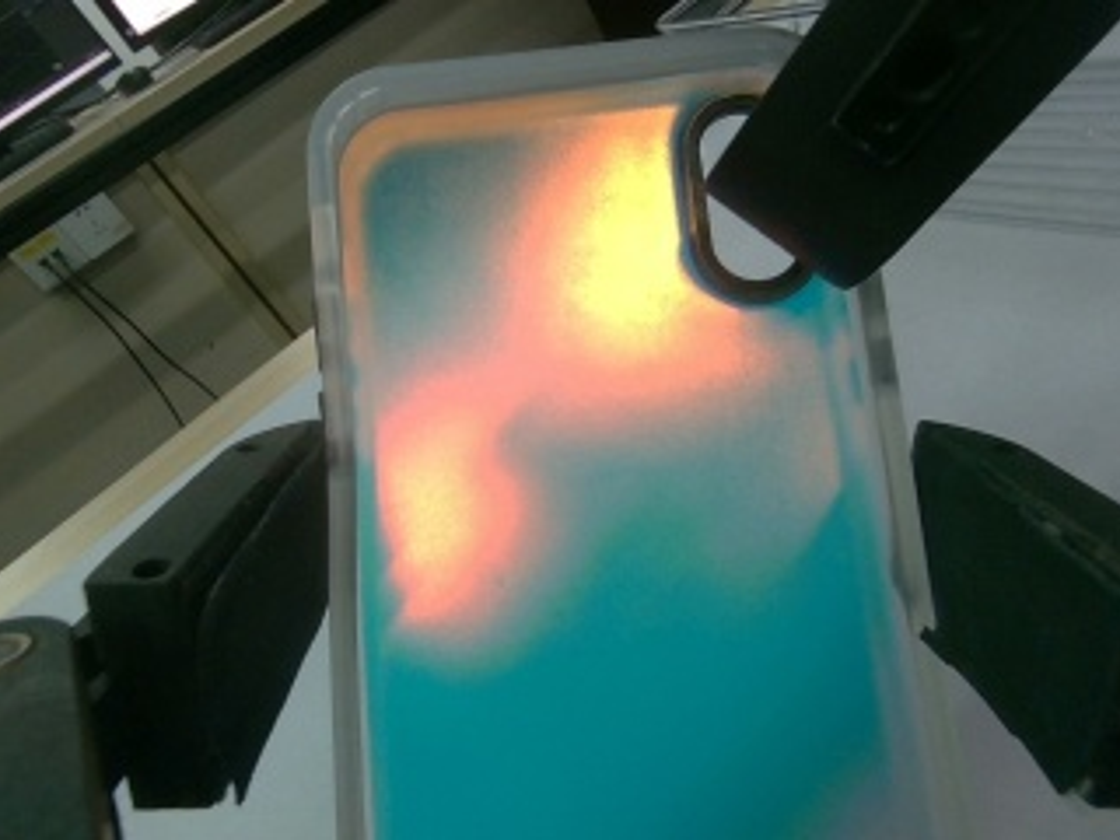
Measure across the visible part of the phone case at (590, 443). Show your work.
True span: about 6.2 cm
Edge pixels: (330, 455), (875, 431)
Span in pixels = sqrt((875 - 330)^2 + (455 - 431)^2) = 546 px
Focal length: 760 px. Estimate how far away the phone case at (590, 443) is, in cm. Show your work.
Distance from the camera = focal length * true span / span in pixels = 760 * 6.2 / 546 = 8.6 cm
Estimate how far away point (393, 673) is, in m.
0.082
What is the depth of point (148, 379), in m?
1.337
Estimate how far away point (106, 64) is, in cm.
144.6
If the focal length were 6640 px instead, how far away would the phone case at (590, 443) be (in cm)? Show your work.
Distance from the camera = focal length * true span / span in pixels = 6640 * 6.2 / 546 = 75.4 cm
